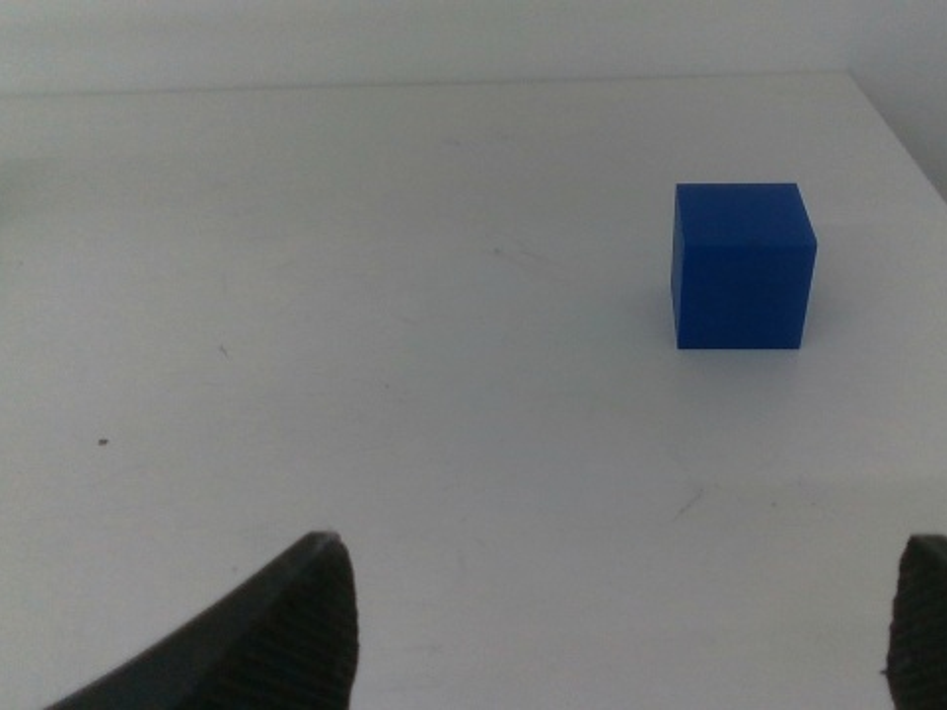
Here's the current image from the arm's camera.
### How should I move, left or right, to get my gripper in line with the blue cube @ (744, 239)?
Confirmed: right.

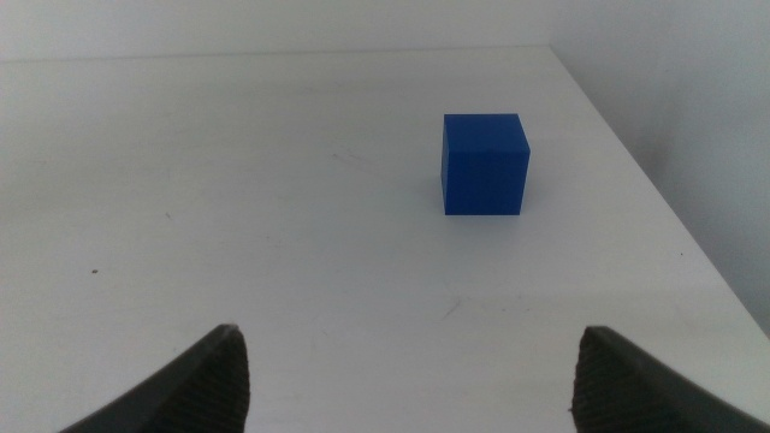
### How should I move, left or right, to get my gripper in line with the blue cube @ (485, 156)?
Confirmed: right.

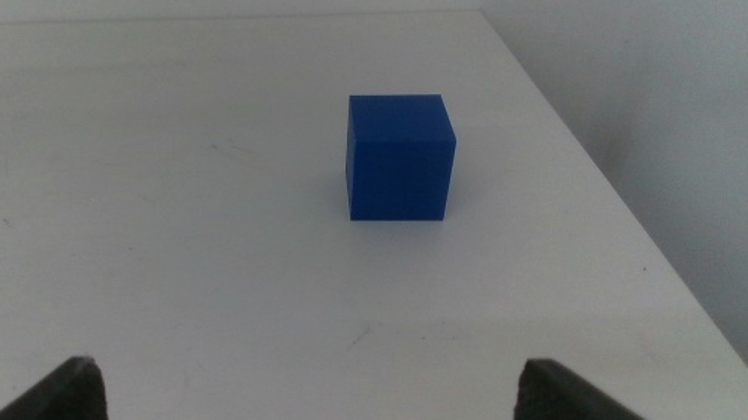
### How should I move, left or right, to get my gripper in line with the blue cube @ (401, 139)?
Confirmed: right.

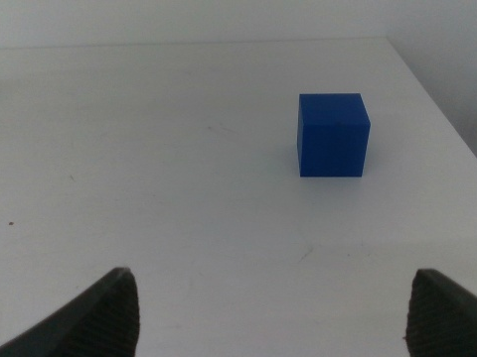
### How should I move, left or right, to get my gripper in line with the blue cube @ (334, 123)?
Confirmed: right.

